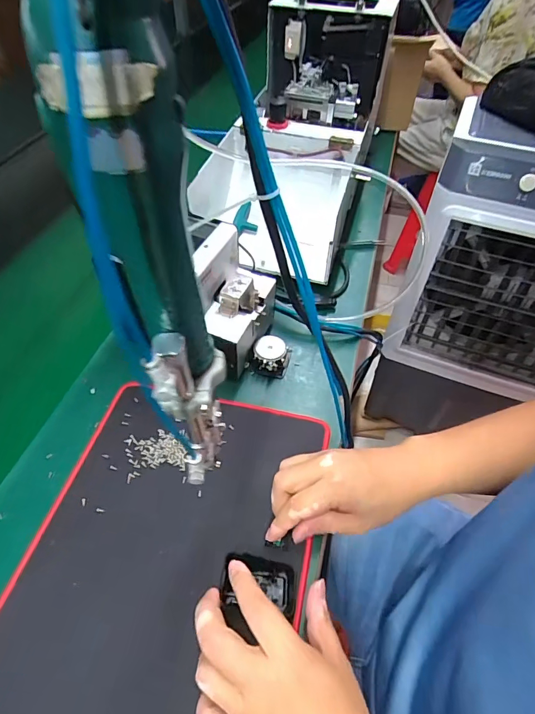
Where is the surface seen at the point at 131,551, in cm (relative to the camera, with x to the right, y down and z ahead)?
(-13.7, 19.5, 41.0)

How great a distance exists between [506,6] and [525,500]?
125.4 cm

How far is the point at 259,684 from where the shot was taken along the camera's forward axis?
0.283 meters

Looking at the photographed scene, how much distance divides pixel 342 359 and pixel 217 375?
35.4cm

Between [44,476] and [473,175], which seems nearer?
[44,476]

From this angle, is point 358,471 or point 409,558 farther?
point 409,558

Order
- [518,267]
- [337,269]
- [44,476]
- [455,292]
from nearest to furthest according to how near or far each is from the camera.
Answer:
[44,476], [337,269], [518,267], [455,292]

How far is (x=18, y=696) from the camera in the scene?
32.7 cm

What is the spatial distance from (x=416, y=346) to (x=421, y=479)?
0.644m

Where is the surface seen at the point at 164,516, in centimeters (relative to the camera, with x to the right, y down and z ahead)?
(-10.9, 16.9, 43.3)

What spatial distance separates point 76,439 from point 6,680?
22.5 cm

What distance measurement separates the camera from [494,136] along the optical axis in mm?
688

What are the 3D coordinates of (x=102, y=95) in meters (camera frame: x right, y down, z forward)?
(-0.052, -0.083, 0.129)

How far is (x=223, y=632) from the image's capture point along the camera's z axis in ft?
0.986

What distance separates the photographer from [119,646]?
14.16 inches

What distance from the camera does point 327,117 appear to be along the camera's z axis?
0.674 m

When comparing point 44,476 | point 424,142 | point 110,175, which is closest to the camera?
point 110,175

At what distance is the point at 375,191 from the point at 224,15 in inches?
29.82

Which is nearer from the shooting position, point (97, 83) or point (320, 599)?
point (97, 83)

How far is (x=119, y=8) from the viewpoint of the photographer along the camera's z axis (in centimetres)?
11.9

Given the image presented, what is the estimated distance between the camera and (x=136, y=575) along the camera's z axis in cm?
39.9

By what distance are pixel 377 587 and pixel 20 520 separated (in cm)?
41.5

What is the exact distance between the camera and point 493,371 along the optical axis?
945mm
